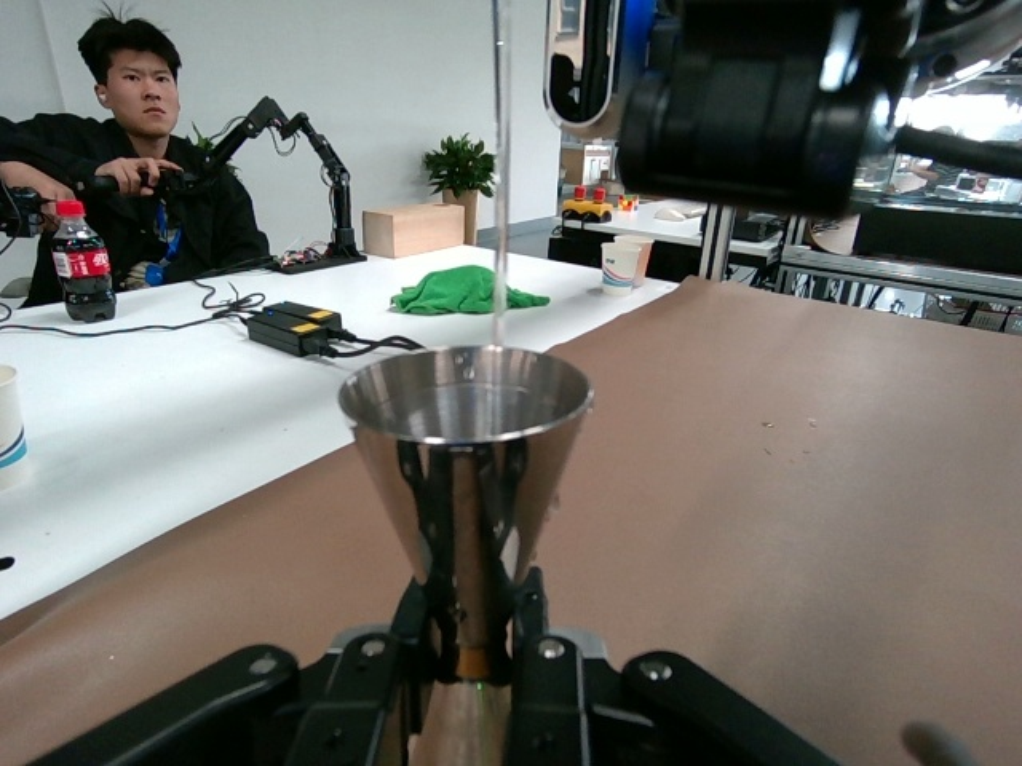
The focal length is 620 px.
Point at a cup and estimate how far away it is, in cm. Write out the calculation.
Pixel: (11, 430)
Opposite edges: (13, 367), (13, 484)
Apparent span = 484 − 367 = 117 px
Real span ≈ 9.0 cm
Depth = focal length × real span ÷ apparent span = 620 × 9.0 ÷ 117 = 47.7 cm
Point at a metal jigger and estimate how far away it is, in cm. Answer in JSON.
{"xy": [449, 477], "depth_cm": 10.4}
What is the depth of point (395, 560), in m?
0.403
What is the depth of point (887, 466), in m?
0.546
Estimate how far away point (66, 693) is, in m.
0.300
